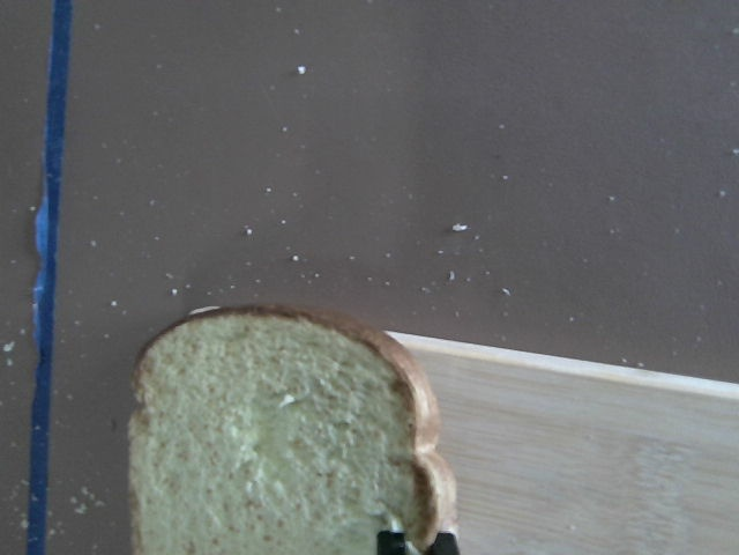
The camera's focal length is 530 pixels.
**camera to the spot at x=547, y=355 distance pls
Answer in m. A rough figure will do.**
0.18

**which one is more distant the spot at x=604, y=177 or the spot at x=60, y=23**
spot at x=60, y=23

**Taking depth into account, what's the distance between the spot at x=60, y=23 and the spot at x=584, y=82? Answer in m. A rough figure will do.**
0.21

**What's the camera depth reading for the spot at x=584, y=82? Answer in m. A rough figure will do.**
0.17

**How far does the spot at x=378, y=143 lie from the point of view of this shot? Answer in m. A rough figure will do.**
0.19

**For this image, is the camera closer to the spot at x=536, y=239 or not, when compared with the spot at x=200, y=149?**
yes

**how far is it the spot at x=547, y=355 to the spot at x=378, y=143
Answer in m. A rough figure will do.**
0.09

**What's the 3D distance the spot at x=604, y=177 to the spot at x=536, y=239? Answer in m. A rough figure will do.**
0.03

